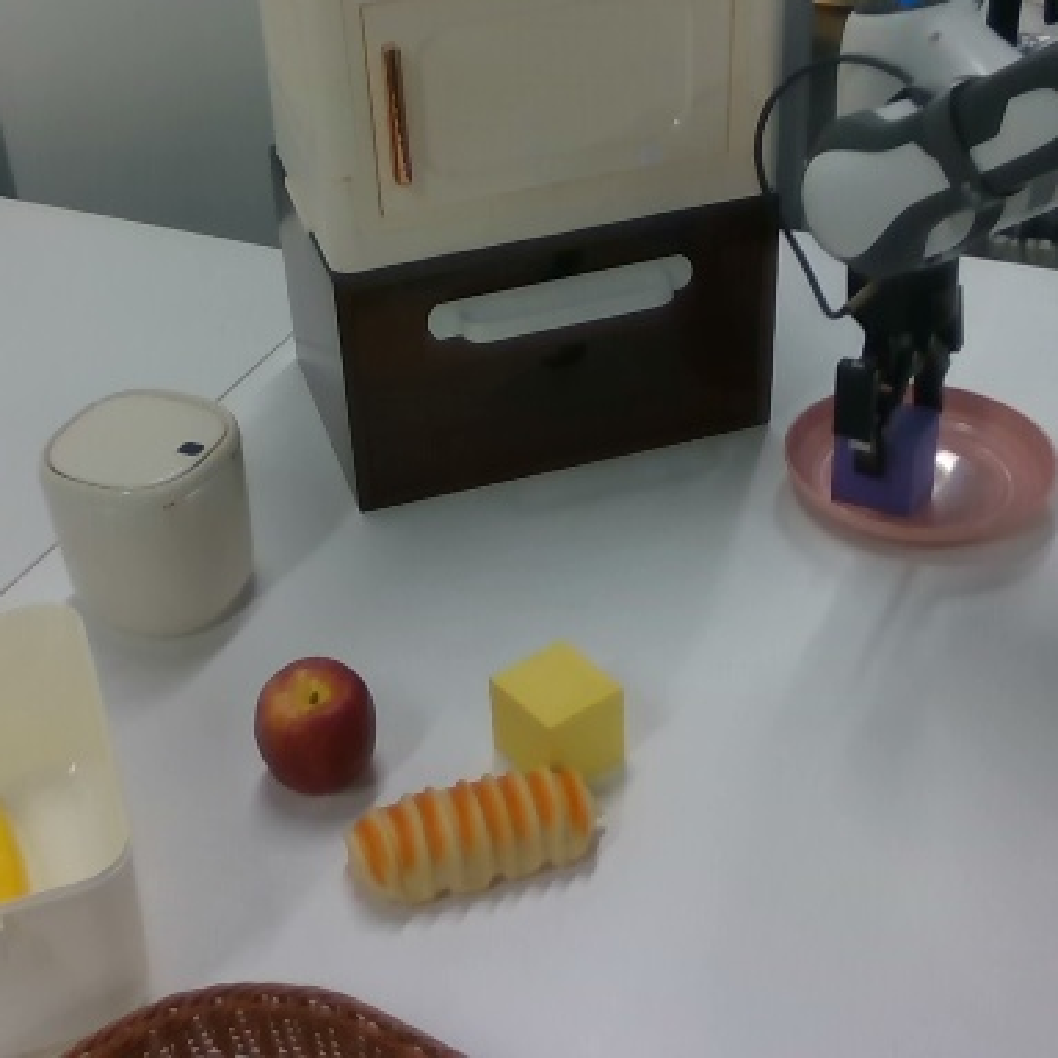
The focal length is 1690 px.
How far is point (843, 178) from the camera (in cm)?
99.5
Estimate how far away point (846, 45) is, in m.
1.092
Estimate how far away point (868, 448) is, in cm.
121.4
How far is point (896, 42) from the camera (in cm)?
106.0
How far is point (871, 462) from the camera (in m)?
1.219
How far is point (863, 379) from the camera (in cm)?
117.1
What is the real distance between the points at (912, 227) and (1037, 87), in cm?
13.0
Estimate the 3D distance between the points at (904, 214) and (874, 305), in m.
0.209
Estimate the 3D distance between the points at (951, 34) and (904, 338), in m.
0.237
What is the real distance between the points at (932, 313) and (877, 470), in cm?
13.0
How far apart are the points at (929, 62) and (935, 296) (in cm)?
18.0
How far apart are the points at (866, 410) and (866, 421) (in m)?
0.009
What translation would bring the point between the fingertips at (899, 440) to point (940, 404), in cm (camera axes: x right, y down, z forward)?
3.6, -2.7, 1.4
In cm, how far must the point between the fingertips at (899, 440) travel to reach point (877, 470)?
5.0
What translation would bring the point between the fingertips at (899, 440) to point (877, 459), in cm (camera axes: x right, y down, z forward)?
-2.8, 1.3, -4.1
